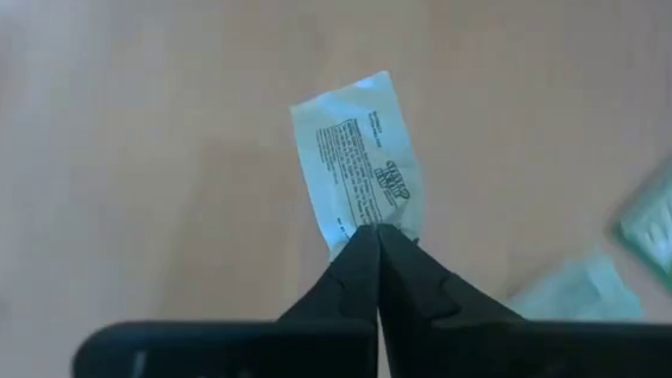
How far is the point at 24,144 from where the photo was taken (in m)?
0.165

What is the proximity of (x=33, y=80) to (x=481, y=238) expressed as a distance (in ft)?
0.684

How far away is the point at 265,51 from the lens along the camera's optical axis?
0.576ft

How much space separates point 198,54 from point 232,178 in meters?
0.061

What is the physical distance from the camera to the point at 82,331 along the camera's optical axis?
0.493 feet

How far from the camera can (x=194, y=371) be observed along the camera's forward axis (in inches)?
1.38

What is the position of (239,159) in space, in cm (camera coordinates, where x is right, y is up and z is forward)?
(-4.1, 1.3, 16.5)

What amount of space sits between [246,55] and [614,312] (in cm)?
19.0

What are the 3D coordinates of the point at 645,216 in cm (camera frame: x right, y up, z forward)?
(13.1, -1.2, 16.2)

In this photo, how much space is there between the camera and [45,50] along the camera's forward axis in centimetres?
17.4

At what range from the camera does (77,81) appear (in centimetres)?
17.1

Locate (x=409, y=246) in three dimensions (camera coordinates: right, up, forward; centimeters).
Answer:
(1.7, -1.3, 9.0)

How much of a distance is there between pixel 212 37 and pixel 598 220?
18.9 centimetres

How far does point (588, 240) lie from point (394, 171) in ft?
0.336

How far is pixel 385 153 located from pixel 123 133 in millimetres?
119

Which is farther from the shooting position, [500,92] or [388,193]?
[500,92]

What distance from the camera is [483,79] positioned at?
17.6 centimetres

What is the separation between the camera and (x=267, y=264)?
0.515 ft

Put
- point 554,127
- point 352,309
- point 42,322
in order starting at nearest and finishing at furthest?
point 352,309
point 42,322
point 554,127

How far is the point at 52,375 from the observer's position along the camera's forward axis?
0.482ft

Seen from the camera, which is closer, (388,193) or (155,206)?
(388,193)

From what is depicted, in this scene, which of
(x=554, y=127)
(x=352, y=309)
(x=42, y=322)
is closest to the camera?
(x=352, y=309)

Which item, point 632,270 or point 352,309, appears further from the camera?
point 632,270
